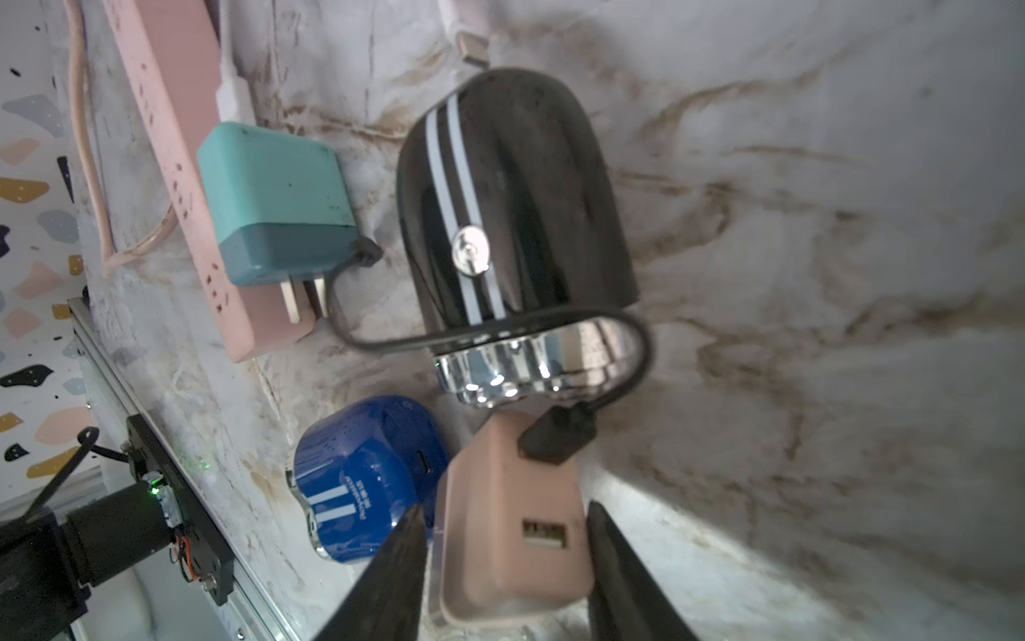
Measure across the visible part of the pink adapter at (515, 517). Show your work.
Real span ≈ 3.8 cm
Opposite edges: (437, 519), (584, 516)
Span in the image = √((584 - 437)² + (519 - 516)²) = 147 px
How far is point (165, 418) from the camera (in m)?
0.337
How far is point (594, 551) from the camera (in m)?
0.081
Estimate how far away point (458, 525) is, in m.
0.086
